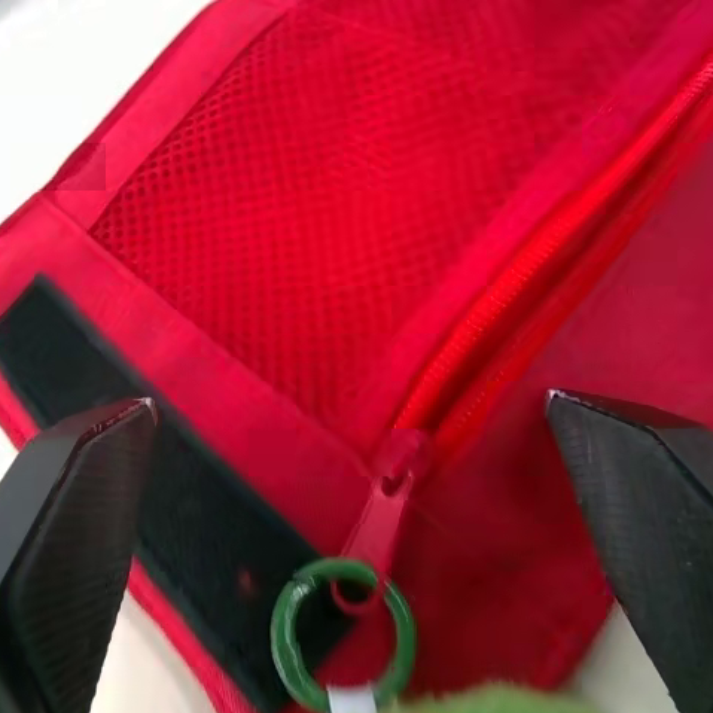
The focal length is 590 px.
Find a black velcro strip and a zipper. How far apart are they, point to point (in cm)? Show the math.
Black velcro strip: pixel (215, 547), depth ≈ 10.4 cm
Zipper: pixel (502, 331), depth ≈ 10.0 cm
Offset in the image plane ≈ 6.2 cm
Depth offset = 10.4 - 10.0 = 0.4 cm
Distance = √(offset in the image plane² + depth offset²) = √(6.2² + 0.4²) = 6.2 cm
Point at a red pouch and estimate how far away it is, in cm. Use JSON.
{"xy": [360, 224], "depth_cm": 13.0}
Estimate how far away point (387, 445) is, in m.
0.10
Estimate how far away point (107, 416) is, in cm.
8.5
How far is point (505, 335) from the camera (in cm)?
10.0
